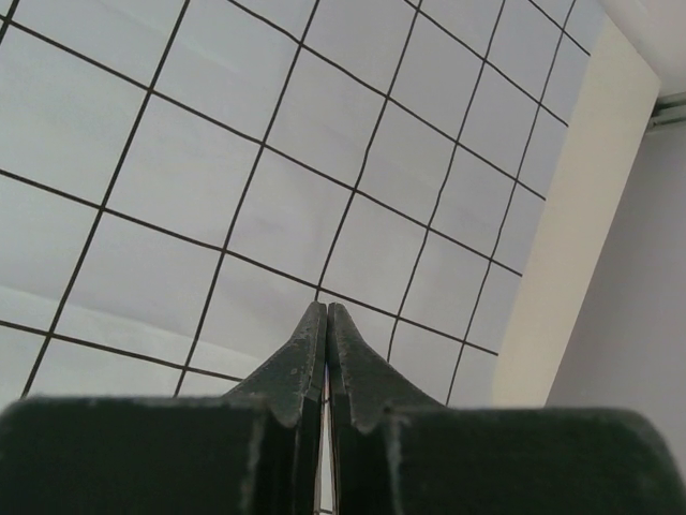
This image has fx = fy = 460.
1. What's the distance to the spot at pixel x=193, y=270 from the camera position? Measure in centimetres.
31.5cm.
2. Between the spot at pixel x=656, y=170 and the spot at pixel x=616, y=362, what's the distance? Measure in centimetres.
24.4cm.
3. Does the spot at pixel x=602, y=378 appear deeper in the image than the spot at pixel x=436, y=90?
Yes.
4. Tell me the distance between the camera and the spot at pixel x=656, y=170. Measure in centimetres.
57.1cm.
